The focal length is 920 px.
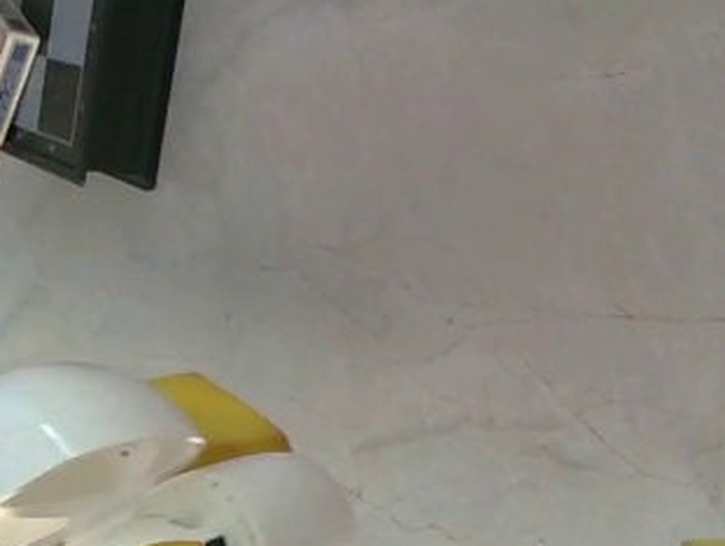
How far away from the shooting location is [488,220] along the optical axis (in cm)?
33.7

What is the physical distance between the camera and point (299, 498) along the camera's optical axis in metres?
0.110

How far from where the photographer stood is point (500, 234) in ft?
1.093

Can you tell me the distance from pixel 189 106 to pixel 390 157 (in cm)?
14.8

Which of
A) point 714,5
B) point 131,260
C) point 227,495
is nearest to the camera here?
point 227,495

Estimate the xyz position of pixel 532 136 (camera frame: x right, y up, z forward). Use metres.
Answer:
(0.061, 0.049, 0.323)

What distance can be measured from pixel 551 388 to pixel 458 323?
4.7cm

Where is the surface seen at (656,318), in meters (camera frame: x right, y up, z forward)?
(0.094, -0.015, 0.289)

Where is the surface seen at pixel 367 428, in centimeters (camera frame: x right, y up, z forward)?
(0.3, -6.4, 38.2)

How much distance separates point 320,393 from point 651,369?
0.160 meters

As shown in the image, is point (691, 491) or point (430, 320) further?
point (430, 320)

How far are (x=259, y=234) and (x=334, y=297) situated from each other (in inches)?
2.33

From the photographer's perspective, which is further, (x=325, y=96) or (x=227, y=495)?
(x=325, y=96)

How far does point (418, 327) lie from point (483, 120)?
8.5 centimetres

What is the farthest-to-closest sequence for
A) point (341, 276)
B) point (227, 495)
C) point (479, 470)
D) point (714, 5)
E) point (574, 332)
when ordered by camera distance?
1. point (341, 276)
2. point (479, 470)
3. point (574, 332)
4. point (714, 5)
5. point (227, 495)

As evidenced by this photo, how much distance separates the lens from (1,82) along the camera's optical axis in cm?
50.3

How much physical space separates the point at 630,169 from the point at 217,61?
9.38 inches

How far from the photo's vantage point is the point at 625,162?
29.6 centimetres

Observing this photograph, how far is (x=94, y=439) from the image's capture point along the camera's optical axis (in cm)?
10.1

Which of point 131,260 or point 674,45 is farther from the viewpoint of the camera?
point 131,260

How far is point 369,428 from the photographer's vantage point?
0.381 meters

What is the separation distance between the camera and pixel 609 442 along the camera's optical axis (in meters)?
0.301

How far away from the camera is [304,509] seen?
10.9 centimetres
